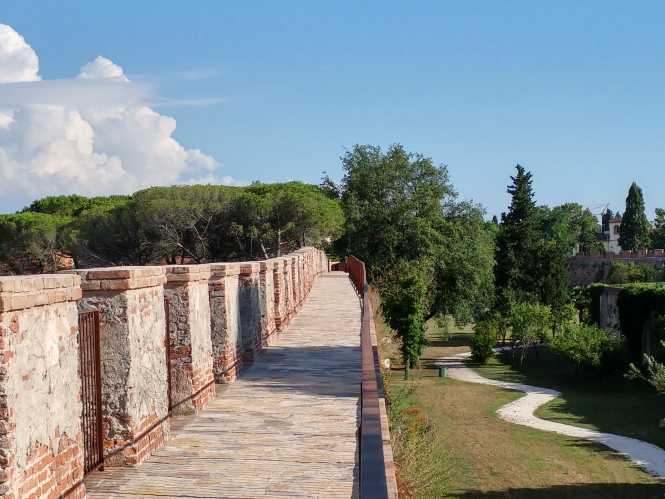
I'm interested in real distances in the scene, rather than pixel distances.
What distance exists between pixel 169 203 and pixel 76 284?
44516 millimetres

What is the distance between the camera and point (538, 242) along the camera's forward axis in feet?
155

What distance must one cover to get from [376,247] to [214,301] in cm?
2818

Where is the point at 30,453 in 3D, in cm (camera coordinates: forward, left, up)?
(455, 172, -116)

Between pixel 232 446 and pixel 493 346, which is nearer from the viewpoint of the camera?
pixel 232 446

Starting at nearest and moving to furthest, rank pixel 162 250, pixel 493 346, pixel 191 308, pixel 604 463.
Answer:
pixel 191 308 → pixel 604 463 → pixel 493 346 → pixel 162 250

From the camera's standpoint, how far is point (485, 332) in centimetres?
4048

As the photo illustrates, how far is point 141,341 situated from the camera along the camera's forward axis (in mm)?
6411

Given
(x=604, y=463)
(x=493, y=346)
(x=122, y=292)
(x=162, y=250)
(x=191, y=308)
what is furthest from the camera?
(x=162, y=250)

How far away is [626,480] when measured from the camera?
21477 mm

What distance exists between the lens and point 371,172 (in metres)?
37.8

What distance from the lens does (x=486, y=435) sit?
26.4 meters

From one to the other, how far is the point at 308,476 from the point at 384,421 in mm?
896

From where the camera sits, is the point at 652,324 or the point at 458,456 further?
the point at 652,324

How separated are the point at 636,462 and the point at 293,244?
27377mm

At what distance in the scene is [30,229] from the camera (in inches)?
2087

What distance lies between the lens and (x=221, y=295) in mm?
9306

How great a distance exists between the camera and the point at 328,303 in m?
21.4

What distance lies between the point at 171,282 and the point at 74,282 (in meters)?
2.32

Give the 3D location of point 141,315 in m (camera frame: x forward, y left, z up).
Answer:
(6.48, 1.54, -0.53)

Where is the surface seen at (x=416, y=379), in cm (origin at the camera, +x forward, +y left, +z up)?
(3513, -376, -580)

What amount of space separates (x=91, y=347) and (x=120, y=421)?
65 cm

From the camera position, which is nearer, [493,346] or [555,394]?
[555,394]
